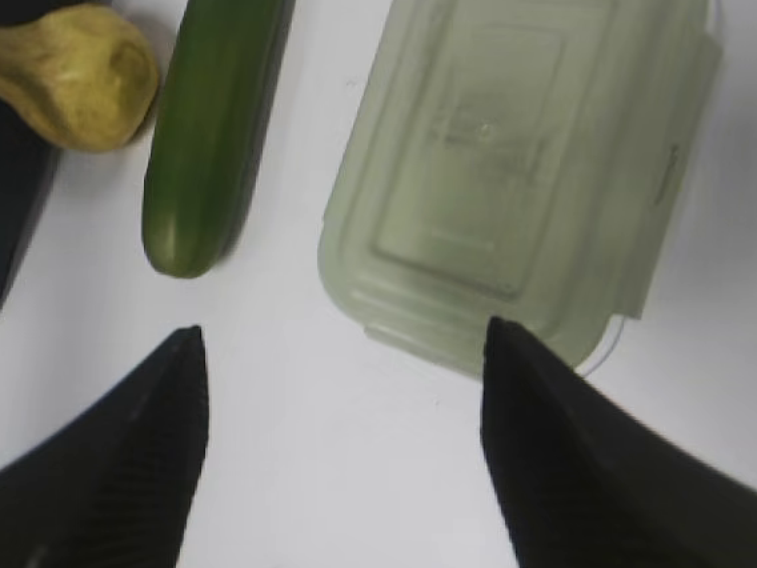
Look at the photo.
Question: From the tips of the fingers, how far is it to the sage-green clip lid in mm? No need to be exact.
Answer: 107 millimeters

Question: Tell me whether the jaws would still fall short of the blotchy yellow pear once pushed 400 millimeters along their axis. Reply YES or NO.
Answer: NO

Question: how much do we shift the wrist sideways to center the fingers on the smooth dark green cucumber
Report lengths in mm. No need to be exact.
Answer: 53 millimeters to the left

Question: teleop check: sideways distance from claw to the blotchy yellow pear in mm? No need to be exact.
Answer: 125 millimeters to the left

